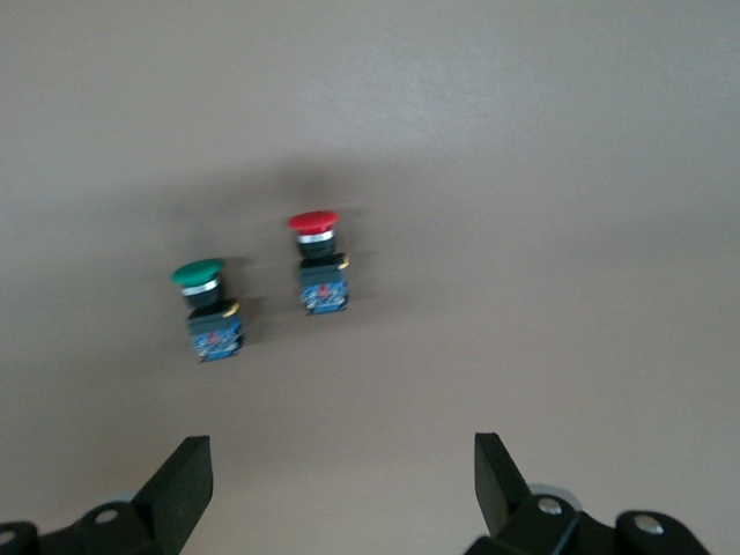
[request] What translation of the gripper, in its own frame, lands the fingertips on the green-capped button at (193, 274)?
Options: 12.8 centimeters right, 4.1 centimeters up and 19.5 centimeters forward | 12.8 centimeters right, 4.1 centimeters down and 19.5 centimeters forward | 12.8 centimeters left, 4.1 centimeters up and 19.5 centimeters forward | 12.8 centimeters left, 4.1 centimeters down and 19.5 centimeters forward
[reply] 12.8 centimeters left, 4.1 centimeters up and 19.5 centimeters forward
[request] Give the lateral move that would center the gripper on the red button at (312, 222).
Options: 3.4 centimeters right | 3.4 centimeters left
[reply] 3.4 centimeters left
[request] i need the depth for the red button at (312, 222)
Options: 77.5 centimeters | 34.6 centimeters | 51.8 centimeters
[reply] 34.6 centimeters
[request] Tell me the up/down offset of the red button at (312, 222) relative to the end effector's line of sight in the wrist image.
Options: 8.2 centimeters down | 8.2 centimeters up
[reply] 8.2 centimeters up
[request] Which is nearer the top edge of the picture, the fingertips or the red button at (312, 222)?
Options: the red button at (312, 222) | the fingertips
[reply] the red button at (312, 222)
